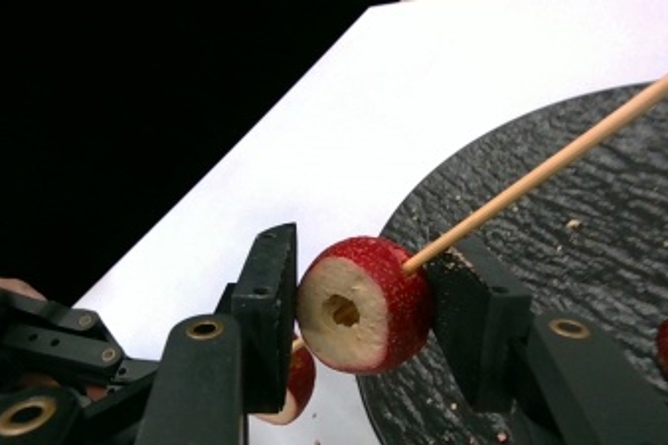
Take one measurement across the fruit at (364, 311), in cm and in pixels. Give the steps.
True span ≈ 3.0 cm
Endpoints: (364, 236), (364, 374)
Span in the image = 374 − 236 = 138 px
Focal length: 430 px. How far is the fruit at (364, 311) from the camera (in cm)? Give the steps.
Depth = focal length × true span / span in the image = 430 × 3.0 / 138 = 9.3 cm
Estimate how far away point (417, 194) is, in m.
0.236
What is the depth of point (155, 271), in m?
0.404
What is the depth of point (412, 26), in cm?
43.3
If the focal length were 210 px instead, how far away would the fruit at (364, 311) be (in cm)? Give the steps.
Depth = focal length × true span / span in the image = 210 × 3.0 / 138 = 4.6 cm
